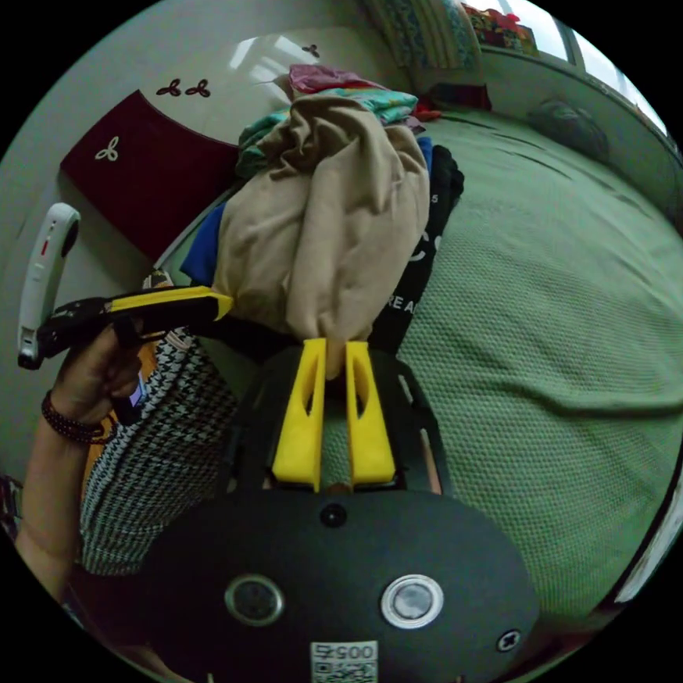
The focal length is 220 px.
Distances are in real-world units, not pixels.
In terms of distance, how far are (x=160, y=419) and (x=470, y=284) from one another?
28.86 inches

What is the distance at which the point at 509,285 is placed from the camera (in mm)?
244

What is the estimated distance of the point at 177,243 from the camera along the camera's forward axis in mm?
573

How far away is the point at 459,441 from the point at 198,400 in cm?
58.9

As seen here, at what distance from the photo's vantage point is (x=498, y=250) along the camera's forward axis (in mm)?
269

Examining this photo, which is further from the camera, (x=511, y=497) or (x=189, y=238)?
(x=189, y=238)

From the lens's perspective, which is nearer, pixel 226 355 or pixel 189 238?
pixel 226 355

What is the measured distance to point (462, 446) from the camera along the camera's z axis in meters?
0.201

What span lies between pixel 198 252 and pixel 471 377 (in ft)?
1.147

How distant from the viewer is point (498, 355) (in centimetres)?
22.2

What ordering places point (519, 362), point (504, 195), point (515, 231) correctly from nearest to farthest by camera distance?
point (519, 362) < point (515, 231) < point (504, 195)

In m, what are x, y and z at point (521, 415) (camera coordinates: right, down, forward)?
(0.205, 0.081, 0.188)

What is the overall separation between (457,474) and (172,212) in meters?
0.935

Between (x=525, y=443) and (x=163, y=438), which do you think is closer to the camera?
(x=525, y=443)

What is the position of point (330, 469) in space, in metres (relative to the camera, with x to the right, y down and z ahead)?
(-0.014, 0.163, 0.251)

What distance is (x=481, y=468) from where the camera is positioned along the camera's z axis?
0.600 feet

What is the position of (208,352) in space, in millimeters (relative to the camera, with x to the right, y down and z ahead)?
(-278, 21, 406)

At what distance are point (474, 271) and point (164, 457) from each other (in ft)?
2.875

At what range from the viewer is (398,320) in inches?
9.18

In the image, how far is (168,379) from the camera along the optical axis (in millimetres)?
415

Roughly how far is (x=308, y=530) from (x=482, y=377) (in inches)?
9.93

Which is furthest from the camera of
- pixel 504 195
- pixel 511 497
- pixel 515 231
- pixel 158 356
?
pixel 158 356

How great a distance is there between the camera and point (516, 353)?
0.703ft
